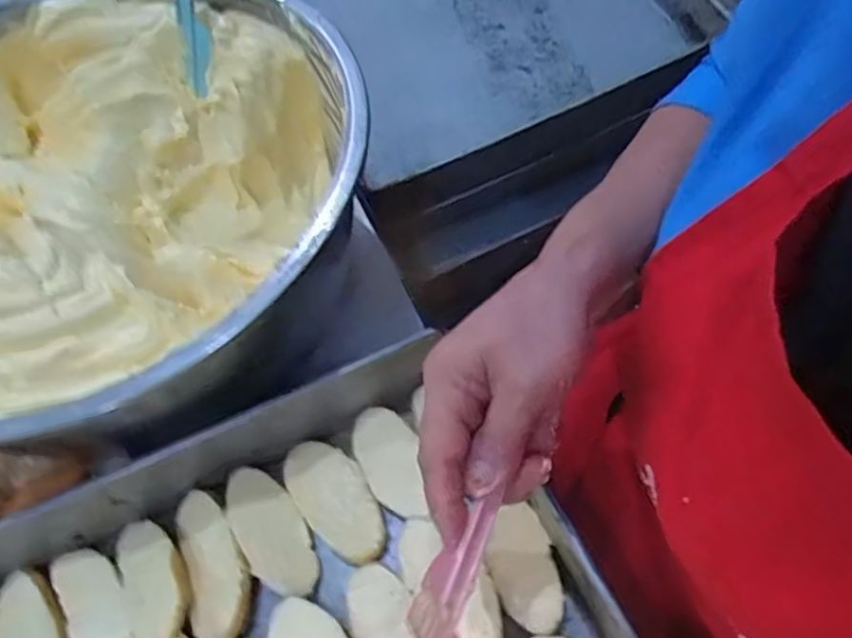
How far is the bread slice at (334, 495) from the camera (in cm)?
40.4
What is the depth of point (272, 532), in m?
0.384
